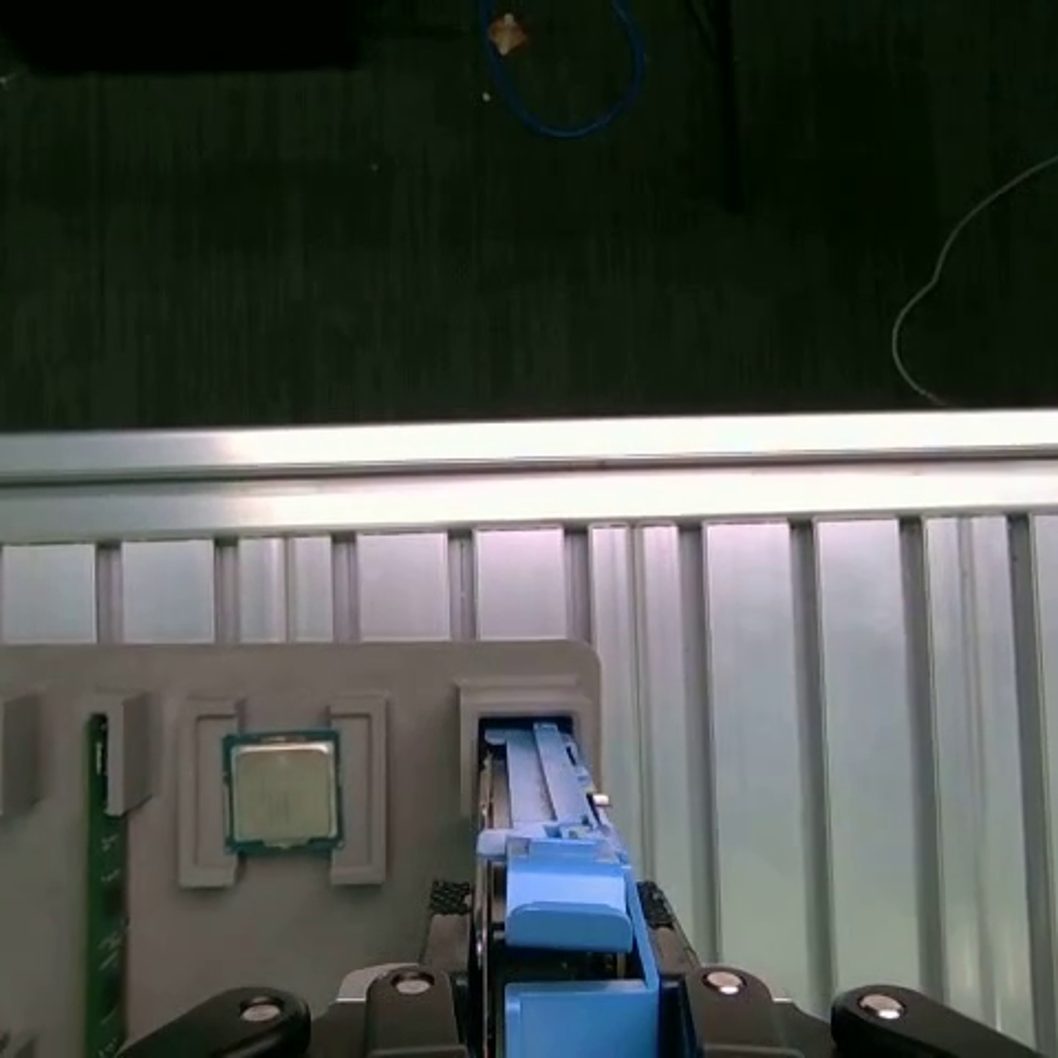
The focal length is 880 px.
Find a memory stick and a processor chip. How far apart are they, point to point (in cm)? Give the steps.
Memory stick: at (95, 882), depth ~ 26.0 cm
Processor chip: at (278, 787), depth ~ 27.0 cm
Difference in the image plane ~ 5.9 cm
Depth difference = 27.0 - 26.0 = 1.0 cm
Distance = sqrt(difference in the image plane**2 + depth difference**2) = sqrt(5.9**2 + 1.0**2) = 6.0 cm
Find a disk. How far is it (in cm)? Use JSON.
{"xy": [560, 926], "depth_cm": 12.2}
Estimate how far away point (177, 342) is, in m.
1.105
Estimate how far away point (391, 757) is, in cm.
28.3
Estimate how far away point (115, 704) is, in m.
0.262
